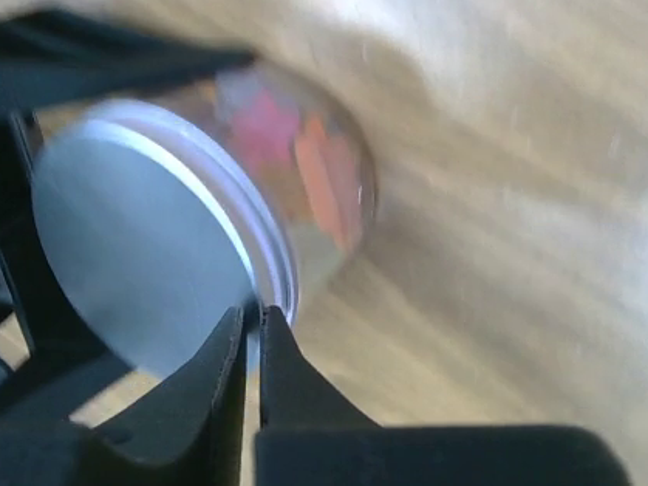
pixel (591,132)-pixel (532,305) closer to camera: Pixel (591,132).
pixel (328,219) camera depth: 16.7 cm.
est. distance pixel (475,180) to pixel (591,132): 3.3 cm.
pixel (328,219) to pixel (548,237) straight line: 6.3 cm.
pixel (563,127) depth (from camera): 16.1 cm.
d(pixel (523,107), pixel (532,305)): 6.1 cm.
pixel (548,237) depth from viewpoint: 17.7 cm.
